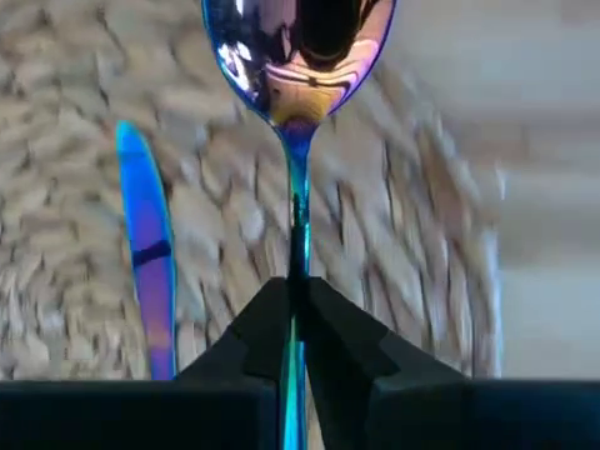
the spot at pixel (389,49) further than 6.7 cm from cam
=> Yes
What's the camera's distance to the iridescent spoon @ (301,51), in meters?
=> About 0.093 m.
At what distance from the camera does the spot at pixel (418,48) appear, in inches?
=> The spot at pixel (418,48) sits about 5.9 in away.
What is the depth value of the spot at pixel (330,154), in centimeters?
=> The camera is 15.2 cm from the spot at pixel (330,154).
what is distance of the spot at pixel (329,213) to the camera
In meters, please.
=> About 0.156 m.
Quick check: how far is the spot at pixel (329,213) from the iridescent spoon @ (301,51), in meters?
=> Somewhere around 0.073 m.
